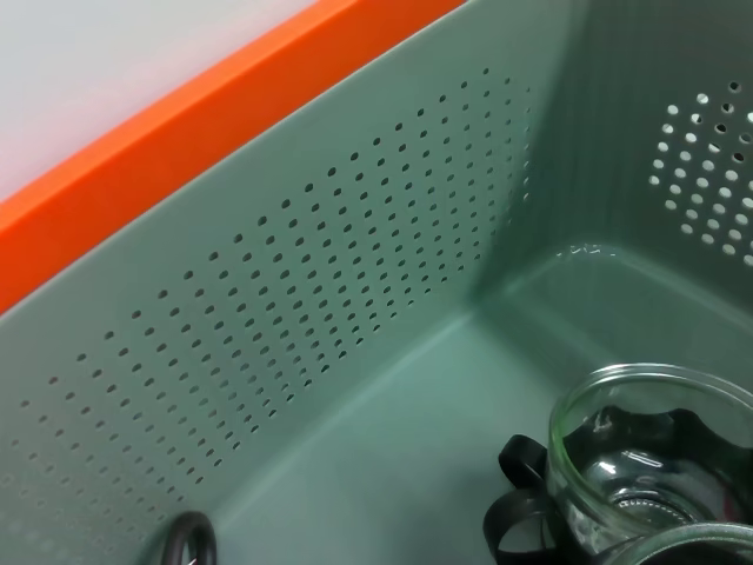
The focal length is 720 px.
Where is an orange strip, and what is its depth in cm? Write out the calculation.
Position in the image: (77, 205)
Edge pixels: (183, 84), (229, 153)
Size in pixels = sqrt((229 - 183)^2 + (153 - 84)^2) = 83 px
Actual size: about 2.3 cm
Depth = focal length * actual size / size in pixels = 720 * 2.3 / 83 = 20.0 cm
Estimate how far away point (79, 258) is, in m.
0.20
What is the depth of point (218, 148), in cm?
20.5
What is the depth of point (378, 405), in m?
0.34
